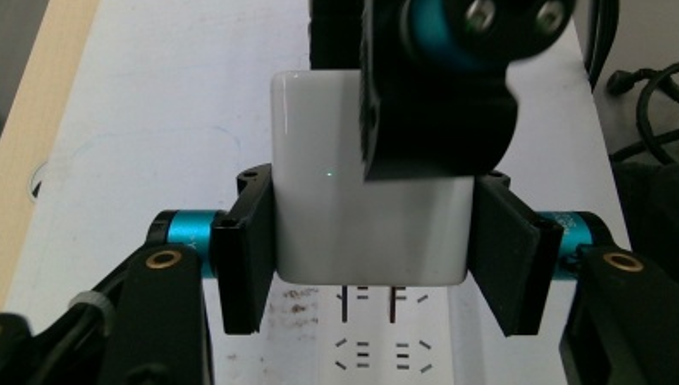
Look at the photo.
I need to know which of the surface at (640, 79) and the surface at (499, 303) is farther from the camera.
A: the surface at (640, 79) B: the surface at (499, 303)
A
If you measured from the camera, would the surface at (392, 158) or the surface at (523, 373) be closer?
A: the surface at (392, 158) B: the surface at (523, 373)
A
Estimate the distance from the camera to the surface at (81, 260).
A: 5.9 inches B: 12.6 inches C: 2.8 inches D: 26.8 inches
B
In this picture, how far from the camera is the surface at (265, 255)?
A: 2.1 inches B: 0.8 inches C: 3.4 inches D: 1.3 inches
C
